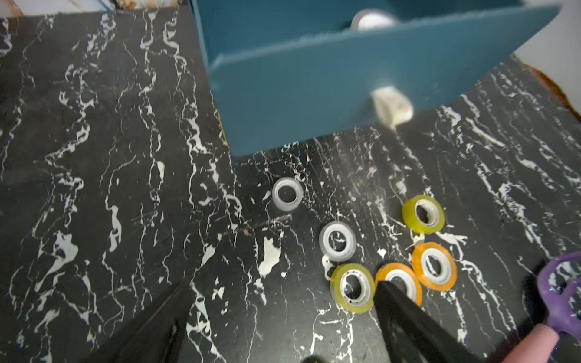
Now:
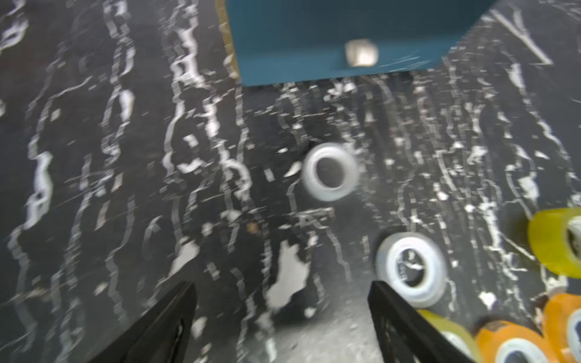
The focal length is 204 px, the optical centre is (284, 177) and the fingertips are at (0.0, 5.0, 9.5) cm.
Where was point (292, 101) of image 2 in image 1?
[262, 155]
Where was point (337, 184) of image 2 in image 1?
[292, 200]
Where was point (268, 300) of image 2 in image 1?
[259, 271]
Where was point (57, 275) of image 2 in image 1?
[133, 276]
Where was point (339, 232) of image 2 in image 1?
[296, 228]
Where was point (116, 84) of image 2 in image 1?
[153, 157]
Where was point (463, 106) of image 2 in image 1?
[362, 145]
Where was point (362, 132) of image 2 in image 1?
[304, 168]
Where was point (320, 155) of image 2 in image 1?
[281, 185]
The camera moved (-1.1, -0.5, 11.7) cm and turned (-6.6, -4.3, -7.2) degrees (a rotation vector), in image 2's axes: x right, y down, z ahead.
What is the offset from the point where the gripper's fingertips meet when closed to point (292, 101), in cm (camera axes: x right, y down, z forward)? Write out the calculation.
Match in image 1: (262, 155)
Lens distortion: small, but non-square pixels can throw off triangulation
Depth ≈ 17.9 cm
Right of the camera ≈ 0.7 cm
Down from the camera ≈ -6.2 cm
Offset = (right, down, depth) - fingertips = (0.7, -6.2, 17.9) - (0.0, 5.0, 9.5) = (0.7, -11.2, 8.4) cm
Between the fingers? no
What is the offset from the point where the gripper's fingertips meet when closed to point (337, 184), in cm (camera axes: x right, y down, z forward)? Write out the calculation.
Match in image 1: (292, 200)
Lens distortion: small
Without the rotation = (292, 200) rotated by (6.6, 4.3, 7.2) degrees = (306, 178)
Shift in x = 306 - 337 = -31 px
Pixels from centre = 306 - 284 = 22 px
Depth = (focal length · move right - pixels from centre · move ahead) / shift = (204 · (-1.1) - 22 · 11.7) / (-31) = (-224.4 - 257.4) / (-31) = -481.8 / (-31) = 15.5 cm
Right of the camera = (x - centre x) · depth / focal length = (337 - 284) · 15.5 / 204 = 4.0 cm
Down from the camera = (y - centre y) · depth / focal length = (184 - 177) · 15.5 / 204 = 0.5 cm
Offset = (right, down, depth) - fingertips = (4.0, 0.5, 15.5) - (0.0, 5.0, 9.5) = (4.0, -4.5, 6.0) cm
Between the fingers? no
